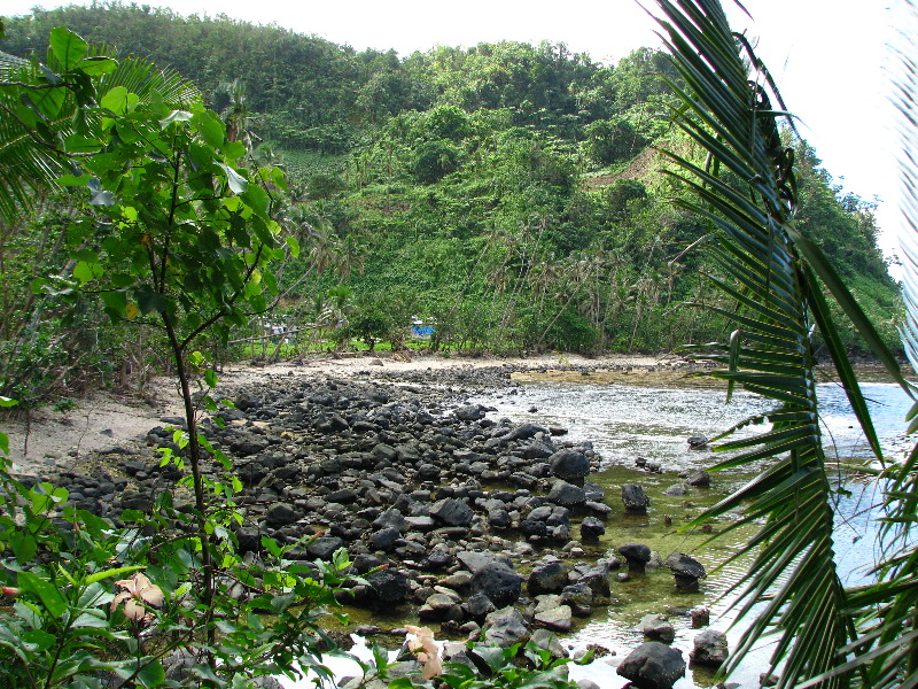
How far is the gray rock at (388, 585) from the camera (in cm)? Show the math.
Edge pixels: (369, 584), (409, 584)
Physical size: about 28.6 cm
Size in pixels = 409 - 369 = 40 px
Focal length: about 700 px
Depth = focal length * physical size / size in pixels = 700 * 28.6 / 40 = 500.5 cm
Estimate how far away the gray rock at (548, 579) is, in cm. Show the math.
Edge pixels: (527, 582), (569, 581)
Physical size: about 31.6 cm
Size in pixels = sqrt((569 - 527)^2 + (582 - 581)^2) = 42 px
Depth = focal length * physical size / size in pixels = 700 * 31.6 / 42 = 526.7 cm
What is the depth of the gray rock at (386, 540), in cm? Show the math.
Edge pixels: (369, 536), (400, 536)
Physical size: about 26.0 cm
Size in pixels = 400 - 369 = 31 px
Depth = focal length * physical size / size in pixels = 700 * 26.0 / 31 = 587.1 cm
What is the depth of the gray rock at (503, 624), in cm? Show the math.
Edge pixels: (483, 627), (527, 627)
Physical size: about 27.3 cm
Size in pixels = 527 - 483 = 44 px
Depth = focal length * physical size / size in pixels = 700 * 27.3 / 44 = 434.3 cm
